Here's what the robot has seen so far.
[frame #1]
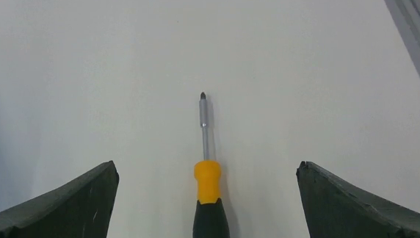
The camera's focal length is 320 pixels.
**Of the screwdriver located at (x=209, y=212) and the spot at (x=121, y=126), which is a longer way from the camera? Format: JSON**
{"answer": "spot at (x=121, y=126)"}

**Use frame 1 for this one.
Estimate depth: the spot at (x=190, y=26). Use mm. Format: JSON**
{"answer_mm": 424}

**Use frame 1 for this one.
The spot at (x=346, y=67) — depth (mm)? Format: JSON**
{"answer_mm": 364}

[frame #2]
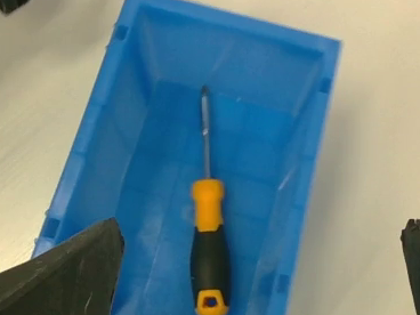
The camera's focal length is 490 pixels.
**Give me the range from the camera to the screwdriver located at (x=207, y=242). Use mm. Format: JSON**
{"answer_mm": 384}

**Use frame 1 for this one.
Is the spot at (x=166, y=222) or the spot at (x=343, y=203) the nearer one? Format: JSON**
{"answer": "spot at (x=343, y=203)"}

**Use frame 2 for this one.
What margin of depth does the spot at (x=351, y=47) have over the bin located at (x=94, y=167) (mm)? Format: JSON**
{"answer_mm": 121}

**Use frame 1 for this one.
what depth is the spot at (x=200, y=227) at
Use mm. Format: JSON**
{"answer_mm": 264}

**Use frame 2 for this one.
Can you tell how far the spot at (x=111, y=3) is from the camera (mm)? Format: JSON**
{"answer_mm": 470}

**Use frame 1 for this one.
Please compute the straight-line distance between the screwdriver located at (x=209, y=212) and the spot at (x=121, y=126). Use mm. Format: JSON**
{"answer_mm": 150}

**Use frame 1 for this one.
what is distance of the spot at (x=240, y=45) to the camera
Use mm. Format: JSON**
{"answer_mm": 398}

